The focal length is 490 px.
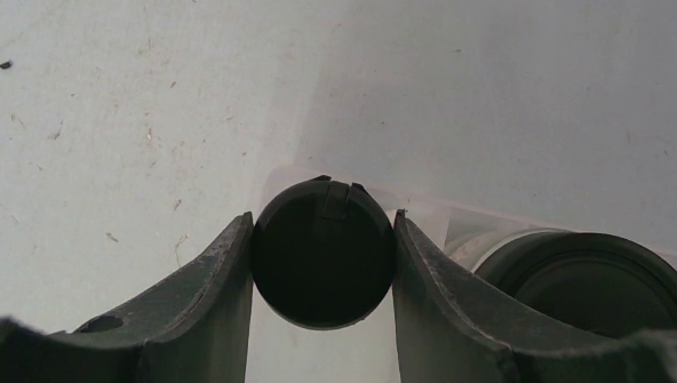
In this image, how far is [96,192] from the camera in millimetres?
251

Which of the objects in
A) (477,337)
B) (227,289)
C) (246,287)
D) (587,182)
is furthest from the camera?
(587,182)

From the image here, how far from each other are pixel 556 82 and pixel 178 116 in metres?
0.20

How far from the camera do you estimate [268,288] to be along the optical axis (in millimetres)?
136

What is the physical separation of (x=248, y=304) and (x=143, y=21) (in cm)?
19.6

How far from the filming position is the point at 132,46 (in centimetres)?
25.7

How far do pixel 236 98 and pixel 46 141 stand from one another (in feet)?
0.34

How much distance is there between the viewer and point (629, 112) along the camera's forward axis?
0.821 ft

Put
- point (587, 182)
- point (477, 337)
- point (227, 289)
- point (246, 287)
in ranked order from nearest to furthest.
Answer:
point (477, 337) → point (227, 289) → point (246, 287) → point (587, 182)

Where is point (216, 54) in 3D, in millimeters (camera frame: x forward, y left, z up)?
(256, 64, 72)

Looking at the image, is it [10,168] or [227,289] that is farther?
[10,168]

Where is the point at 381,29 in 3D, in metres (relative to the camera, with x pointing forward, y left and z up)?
(0.255, -0.022, 0.085)

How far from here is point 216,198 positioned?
0.25 meters

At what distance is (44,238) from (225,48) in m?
0.14

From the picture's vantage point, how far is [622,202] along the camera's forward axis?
0.25 metres

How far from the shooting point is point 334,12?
0.842ft

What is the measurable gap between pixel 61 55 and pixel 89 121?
1.60 inches

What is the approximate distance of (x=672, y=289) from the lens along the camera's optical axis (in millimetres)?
129

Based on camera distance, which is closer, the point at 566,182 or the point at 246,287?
the point at 246,287

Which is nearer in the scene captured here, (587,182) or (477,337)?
(477,337)

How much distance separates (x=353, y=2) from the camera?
0.26 m

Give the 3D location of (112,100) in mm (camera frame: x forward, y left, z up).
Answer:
(255, 119, 48)

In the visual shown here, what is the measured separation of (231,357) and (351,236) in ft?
0.15
